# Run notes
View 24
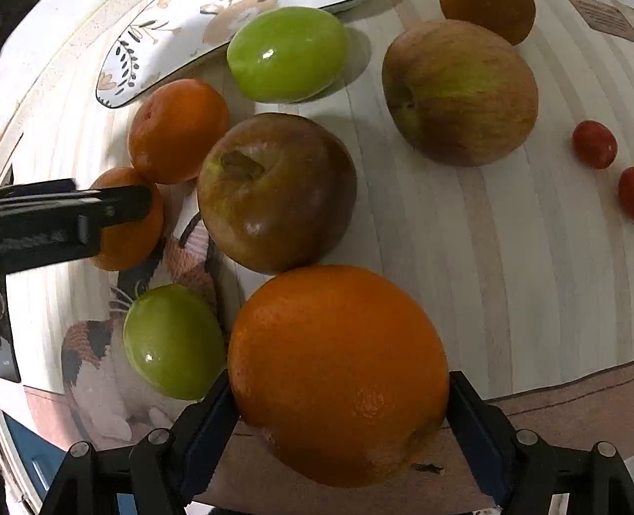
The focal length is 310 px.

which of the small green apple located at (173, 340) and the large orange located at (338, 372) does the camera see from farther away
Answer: Probably the small green apple.
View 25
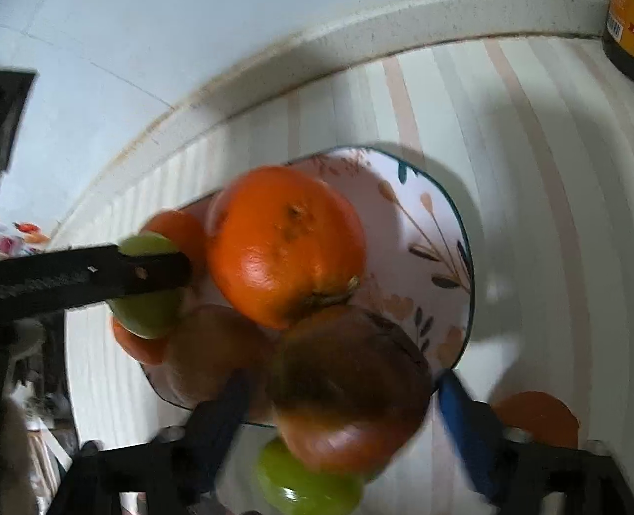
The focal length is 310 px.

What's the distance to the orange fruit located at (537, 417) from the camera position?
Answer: The depth is 83 millimetres.
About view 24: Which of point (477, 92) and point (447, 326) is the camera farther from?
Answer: Point (447, 326) sits farther back.
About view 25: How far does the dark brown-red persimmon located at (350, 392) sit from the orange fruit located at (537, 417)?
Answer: I'd say 78 millimetres.
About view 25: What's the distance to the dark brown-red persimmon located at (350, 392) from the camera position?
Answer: That's 86 millimetres.
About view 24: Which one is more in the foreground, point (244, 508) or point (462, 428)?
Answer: Point (462, 428), I think.
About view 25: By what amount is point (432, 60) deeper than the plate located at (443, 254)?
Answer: Around 43 millimetres, I think.
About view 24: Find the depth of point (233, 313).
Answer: I'd say 157 millimetres.
